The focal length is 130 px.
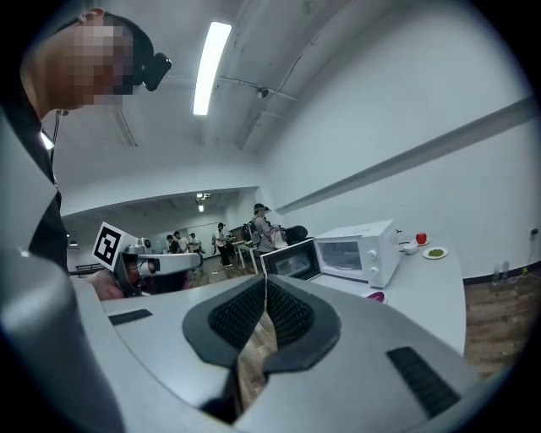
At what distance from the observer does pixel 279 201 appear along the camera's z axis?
2825mm

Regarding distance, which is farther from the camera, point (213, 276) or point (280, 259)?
point (213, 276)

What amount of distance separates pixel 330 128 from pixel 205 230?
554.6cm

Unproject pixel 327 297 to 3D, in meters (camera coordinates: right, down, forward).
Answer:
(0.035, 0.051, 0.064)

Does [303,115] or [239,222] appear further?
[239,222]

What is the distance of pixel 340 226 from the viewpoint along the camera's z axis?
1.769 metres

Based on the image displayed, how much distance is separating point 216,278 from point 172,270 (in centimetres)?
420.9

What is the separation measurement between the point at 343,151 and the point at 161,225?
247.21 inches

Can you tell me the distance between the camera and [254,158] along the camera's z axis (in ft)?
10.648

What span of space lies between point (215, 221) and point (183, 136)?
3.794 meters

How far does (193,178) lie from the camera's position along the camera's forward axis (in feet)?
8.080

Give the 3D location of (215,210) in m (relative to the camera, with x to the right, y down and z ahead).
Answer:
(-2.391, -0.115, 5.517)

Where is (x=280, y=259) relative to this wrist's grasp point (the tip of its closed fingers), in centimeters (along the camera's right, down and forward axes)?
(7.8, 22.0, 61.7)

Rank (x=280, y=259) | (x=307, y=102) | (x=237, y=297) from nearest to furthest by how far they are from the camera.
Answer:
1. (x=237, y=297)
2. (x=280, y=259)
3. (x=307, y=102)

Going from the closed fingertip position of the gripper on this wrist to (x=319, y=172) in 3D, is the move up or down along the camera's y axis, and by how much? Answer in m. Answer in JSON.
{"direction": "up", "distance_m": 0.660}

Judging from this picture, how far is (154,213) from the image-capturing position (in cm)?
428.6

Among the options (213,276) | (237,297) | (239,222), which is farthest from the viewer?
(239,222)

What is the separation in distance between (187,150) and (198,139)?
15.64 inches

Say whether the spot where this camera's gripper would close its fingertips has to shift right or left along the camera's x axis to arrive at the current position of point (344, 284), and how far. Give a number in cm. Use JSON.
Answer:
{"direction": "right", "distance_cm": 41.6}

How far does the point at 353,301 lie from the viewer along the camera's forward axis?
5.3cm

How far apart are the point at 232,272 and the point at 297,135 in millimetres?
4062

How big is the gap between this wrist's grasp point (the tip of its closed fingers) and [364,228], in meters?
0.722

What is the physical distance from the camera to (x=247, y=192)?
4.120m

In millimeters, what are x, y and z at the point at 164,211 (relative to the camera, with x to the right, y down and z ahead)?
(-4354, -35, 4511)

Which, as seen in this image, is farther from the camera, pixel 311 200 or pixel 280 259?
pixel 311 200

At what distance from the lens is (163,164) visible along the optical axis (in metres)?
2.168

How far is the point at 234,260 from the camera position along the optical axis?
5.105m
